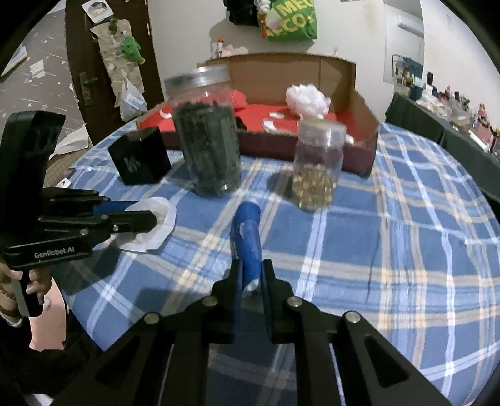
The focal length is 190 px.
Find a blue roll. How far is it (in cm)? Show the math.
Location: (245, 221)
Opposite edges: (234, 245), (260, 244)
Span in pixels = sqrt((260 - 234)^2 + (245 - 244)^2) = 26 px
Physical span: about 1.8 cm
Distance from the camera = focal length * physical span / span in pixels = 190 * 1.8 / 26 = 13.2 cm
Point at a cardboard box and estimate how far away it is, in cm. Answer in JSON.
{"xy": [262, 76], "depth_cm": 35.9}
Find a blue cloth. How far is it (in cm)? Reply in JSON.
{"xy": [403, 248], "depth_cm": 13.1}
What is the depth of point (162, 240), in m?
0.150
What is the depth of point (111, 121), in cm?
97.1
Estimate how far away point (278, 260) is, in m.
0.143
